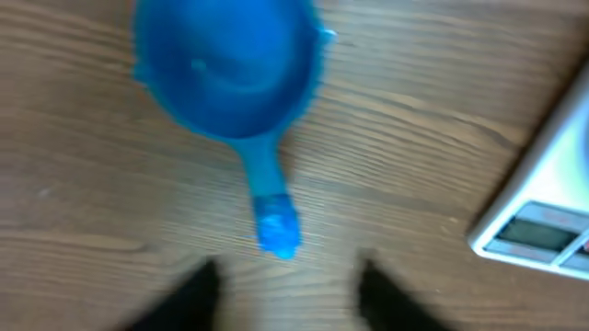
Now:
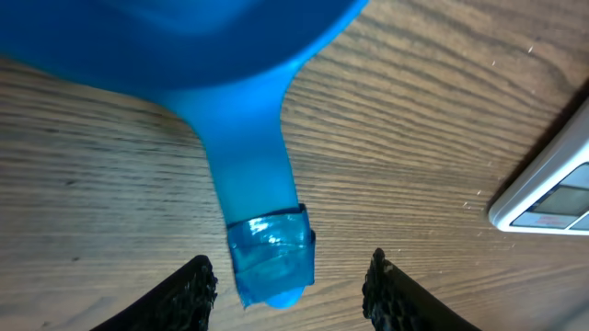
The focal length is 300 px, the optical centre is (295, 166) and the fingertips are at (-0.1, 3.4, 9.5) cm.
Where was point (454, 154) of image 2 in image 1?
[421, 187]
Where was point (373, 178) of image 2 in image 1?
[360, 198]
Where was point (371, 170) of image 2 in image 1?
[357, 191]
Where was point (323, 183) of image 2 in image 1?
[324, 197]
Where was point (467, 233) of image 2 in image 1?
[452, 255]
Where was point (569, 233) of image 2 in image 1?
[558, 270]
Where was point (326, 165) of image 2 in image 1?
[324, 185]
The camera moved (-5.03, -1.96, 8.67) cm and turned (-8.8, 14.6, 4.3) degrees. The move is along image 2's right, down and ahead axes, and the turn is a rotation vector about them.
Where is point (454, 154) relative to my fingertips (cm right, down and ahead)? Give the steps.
Match in image 1: (421, 187)
Lens distortion: small
Corrected for the turn = (421, 187) rotated by (8.8, -14.6, -4.3) degrees = (338, 135)
Disparity in x = 338 − 454 = -116 px
Pixels from centre = 338 − 295 = 43 px
Depth = (focal length × move right − pixels from centre × move ahead) ÷ disparity = (300 × (-5.03) − 43 × 8.67) ÷ (-116) = (-1509 − 372.81) ÷ (-116) = -1881.81 ÷ (-116) = 16.2 cm
Right of the camera = (x − centre x) × depth ÷ focal length = (454 − 295) × 16.2 ÷ 300 = 8.6 cm
Down from the camera = (y − centre y) × depth ÷ focal length = (154 − 166) × 16.2 ÷ 300 = -0.6 cm
From the fingertips = (right, down, depth) − fingertips = (8.6, -0.6, 16.2) − (-0.1, 3.4, 9.5) = (8.7, -4.0, 6.7) cm
Would closing now pinch that exact spot? no
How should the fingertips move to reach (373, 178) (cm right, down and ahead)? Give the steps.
Match in image 1: (360, 198)
Lens distortion: small
Corrected for the turn = (360, 198) rotated by (8.8, -14.6, -4.3) degrees = (283, 149)
Disparity in x = 283 − 373 = -90 px
Pixels from centre = 283 − 295 = -12 px
Depth = (focal length × move right − pixels from centre × move ahead) ÷ disparity = (300 × (-5.03) − (-12) × 8.67) ÷ (-90) = (-1509 − (-104.04)) ÷ (-90) = -1404.96 ÷ (-90) = 15.6 cm
Right of the camera = (x − centre x) × depth ÷ focal length = (373 − 295) × 15.6 ÷ 300 = 4.1 cm
Down from the camera = (y − centre y) × depth ÷ focal length = (178 − 166) × 15.6 ÷ 300 = 0.6 cm
From the fingertips = (right, down, depth) − fingertips = (4.1, 0.6, 15.6) − (-0.1, 3.4, 9.5) = (4.2, -2.8, 6.1) cm
Would closing now pinch that exact spot? no
